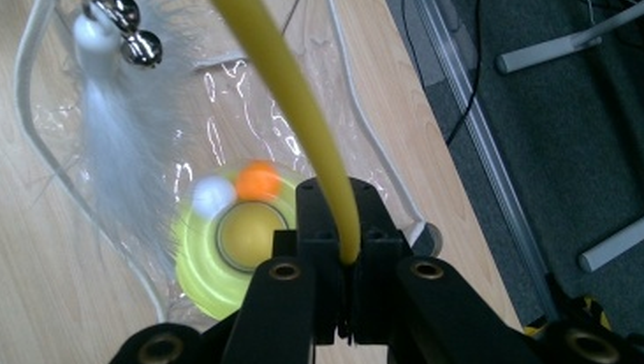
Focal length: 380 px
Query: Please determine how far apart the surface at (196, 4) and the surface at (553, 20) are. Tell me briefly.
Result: Roughly 62 inches.
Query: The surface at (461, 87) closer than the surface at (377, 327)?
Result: No.
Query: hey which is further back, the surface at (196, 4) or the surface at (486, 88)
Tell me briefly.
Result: The surface at (486, 88).
